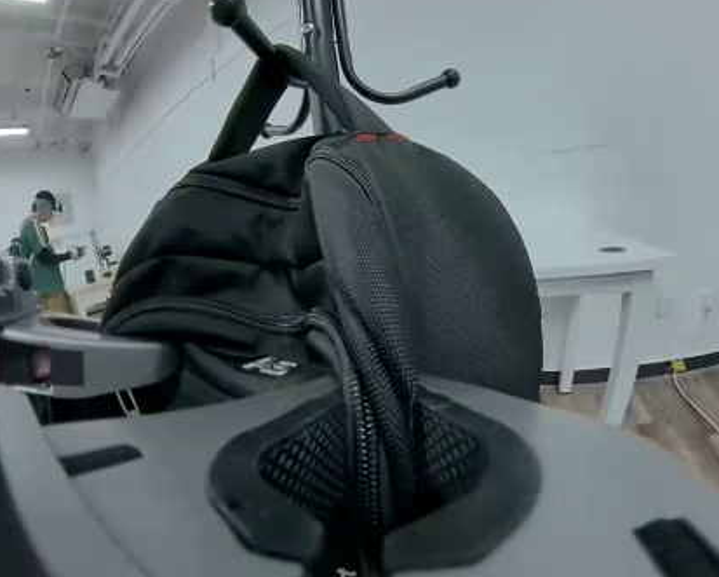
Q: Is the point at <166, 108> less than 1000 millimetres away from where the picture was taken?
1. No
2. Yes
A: 1
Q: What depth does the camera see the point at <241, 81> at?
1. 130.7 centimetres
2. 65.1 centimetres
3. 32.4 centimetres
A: 1
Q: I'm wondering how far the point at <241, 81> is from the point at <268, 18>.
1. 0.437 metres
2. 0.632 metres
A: 1
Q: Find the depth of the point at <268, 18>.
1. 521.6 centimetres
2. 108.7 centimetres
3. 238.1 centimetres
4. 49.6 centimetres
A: 2
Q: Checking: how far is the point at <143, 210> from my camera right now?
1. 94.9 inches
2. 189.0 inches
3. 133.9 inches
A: 1
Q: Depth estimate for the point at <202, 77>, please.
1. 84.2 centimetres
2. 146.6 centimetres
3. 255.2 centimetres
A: 2
